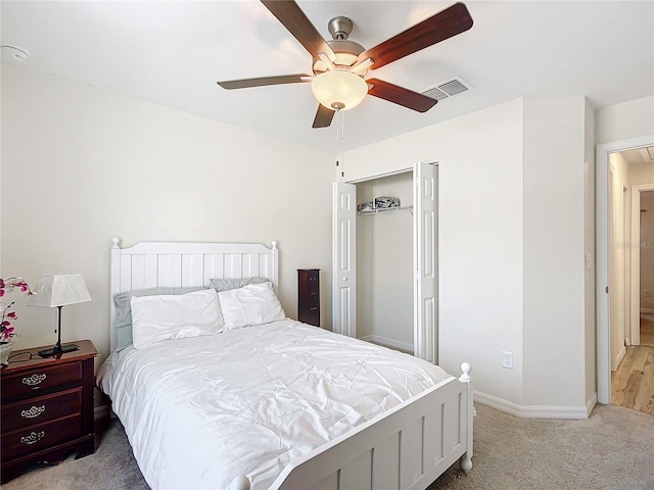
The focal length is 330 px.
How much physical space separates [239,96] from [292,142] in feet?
4.01

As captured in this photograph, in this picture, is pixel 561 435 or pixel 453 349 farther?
pixel 453 349

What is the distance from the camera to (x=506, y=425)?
8.27 ft

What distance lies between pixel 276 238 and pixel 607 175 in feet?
10.4

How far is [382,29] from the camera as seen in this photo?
6.08ft

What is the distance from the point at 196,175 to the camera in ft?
10.3

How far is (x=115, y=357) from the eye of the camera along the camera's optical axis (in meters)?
2.36

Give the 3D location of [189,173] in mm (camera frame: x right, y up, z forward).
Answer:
(-1294, 678, 3100)

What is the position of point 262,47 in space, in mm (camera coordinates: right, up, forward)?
(-402, 1226, 2041)

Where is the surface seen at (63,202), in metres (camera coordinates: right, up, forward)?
(-1.97, 0.32, 2.46)

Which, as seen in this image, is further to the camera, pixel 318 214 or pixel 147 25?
pixel 318 214

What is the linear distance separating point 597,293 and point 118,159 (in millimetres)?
4226

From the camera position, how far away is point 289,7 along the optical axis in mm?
1274

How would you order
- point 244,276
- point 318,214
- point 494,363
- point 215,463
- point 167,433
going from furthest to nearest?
point 318,214 → point 244,276 → point 494,363 → point 167,433 → point 215,463

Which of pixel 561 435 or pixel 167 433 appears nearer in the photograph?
pixel 167 433

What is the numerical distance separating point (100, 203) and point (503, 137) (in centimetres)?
338

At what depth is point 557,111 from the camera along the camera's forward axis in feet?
8.81

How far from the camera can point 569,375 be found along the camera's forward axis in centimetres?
263

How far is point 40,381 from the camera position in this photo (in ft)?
6.41

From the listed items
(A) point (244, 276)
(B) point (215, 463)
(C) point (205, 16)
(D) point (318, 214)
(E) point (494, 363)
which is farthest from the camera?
(D) point (318, 214)

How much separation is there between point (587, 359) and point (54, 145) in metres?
4.45

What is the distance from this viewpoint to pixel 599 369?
113 inches

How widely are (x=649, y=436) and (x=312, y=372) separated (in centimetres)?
250
